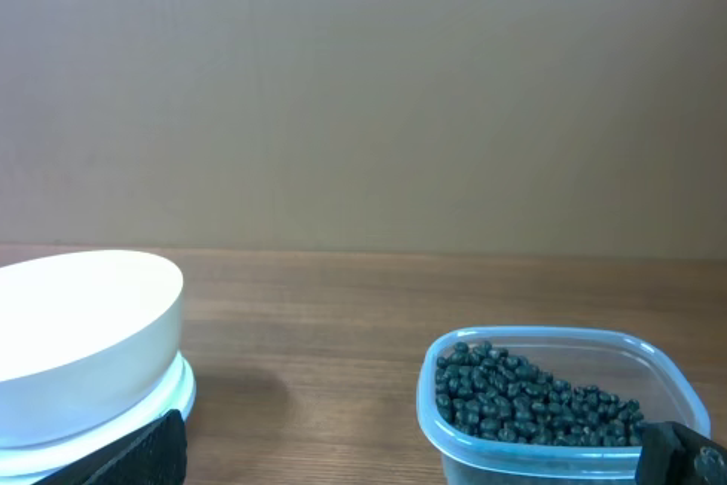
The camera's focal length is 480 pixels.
> For alignment with the gripper, which side of the frame should the bowl @ (66, 319) be shifted toward? Format: JSON
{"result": "right"}
> i'm wondering: would 0.4m forward take the fingertips past the bowl @ (66, 319)? Format: JSON
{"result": true}
